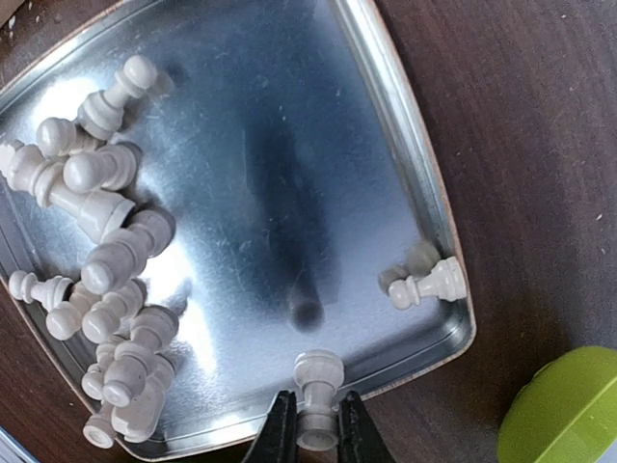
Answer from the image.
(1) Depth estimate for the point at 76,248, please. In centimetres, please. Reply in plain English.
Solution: The distance from the camera to the point at 76,248 is 10.2 cm.
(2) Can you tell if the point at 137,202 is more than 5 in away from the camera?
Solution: No
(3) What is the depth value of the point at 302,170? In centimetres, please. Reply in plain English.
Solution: From the viewpoint of this photo, the point at 302,170 is 10.7 cm away.
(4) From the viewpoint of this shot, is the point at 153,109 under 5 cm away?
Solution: No
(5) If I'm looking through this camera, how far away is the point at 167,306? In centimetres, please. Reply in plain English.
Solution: From the viewpoint of this photo, the point at 167,306 is 11.2 cm away.
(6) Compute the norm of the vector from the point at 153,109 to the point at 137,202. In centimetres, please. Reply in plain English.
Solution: A string stretched from the point at 153,109 to the point at 137,202 would measure 3.2 cm.
